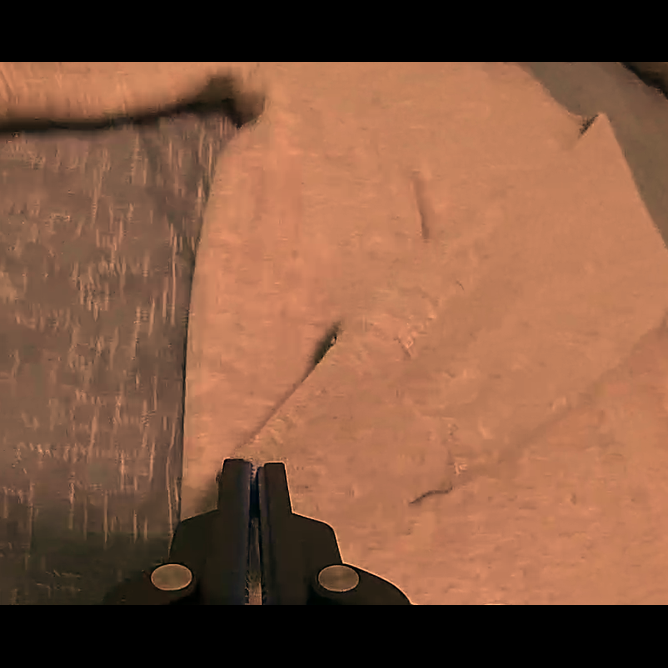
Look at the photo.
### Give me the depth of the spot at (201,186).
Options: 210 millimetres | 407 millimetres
210 millimetres

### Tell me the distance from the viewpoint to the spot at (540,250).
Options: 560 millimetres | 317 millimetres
317 millimetres

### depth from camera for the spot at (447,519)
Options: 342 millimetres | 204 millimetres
204 millimetres

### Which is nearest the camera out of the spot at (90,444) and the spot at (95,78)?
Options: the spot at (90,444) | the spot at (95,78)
the spot at (90,444)

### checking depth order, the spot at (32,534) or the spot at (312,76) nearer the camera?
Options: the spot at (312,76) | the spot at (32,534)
the spot at (32,534)

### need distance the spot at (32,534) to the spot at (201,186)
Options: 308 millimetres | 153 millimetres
153 millimetres

